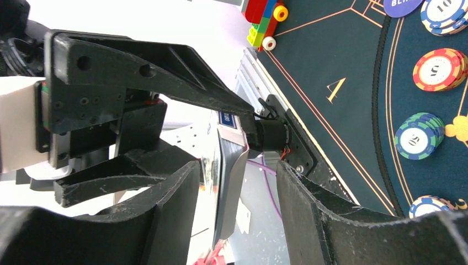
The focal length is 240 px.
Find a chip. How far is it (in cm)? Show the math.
Pixel: (437, 67)
Edge pixels: (423, 56), (451, 84)
Size in pixels = √((451 - 423)² + (84 - 56)²) = 40 px
True size ≈ 3.9 cm
Depth = focal length × true size / size in pixels = 240 × 3.9 / 40 = 23.4 cm
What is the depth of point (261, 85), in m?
0.579
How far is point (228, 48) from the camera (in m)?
0.649
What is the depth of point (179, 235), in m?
0.099
